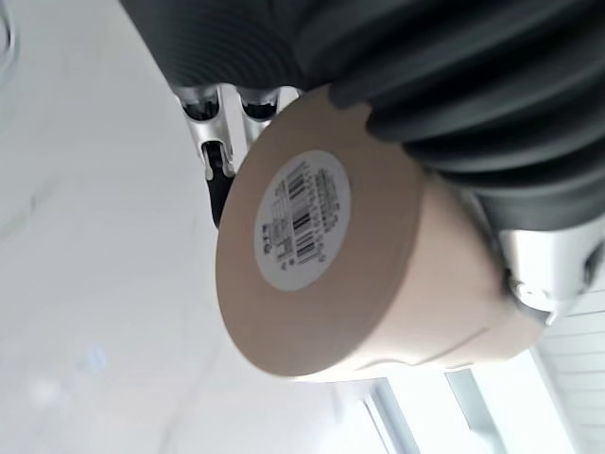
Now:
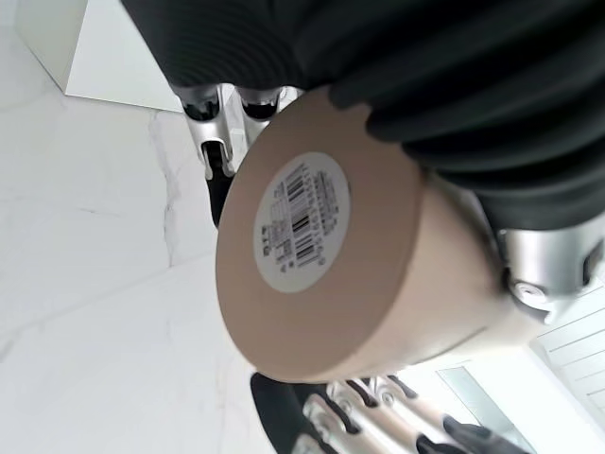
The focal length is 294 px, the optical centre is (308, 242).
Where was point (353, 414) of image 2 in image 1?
hidden
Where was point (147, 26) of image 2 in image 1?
on the gripper
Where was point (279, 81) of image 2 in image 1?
on the gripper
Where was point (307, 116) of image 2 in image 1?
on the gripper
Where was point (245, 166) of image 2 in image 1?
on the gripper
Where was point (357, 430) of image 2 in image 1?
hidden
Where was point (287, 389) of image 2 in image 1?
hidden
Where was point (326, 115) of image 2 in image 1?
on the gripper
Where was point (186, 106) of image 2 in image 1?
on the gripper
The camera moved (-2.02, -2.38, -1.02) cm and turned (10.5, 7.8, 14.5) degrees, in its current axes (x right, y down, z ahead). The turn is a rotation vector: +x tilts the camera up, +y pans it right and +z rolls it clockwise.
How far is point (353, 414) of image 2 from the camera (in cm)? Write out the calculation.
In image 1: hidden, so can't triangulate
Depth by eye ≈ 11.4 cm
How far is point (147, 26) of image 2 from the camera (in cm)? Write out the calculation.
In image 1: it moves with the camera, so can't triangulate
Depth by eye ≈ 7.4 cm
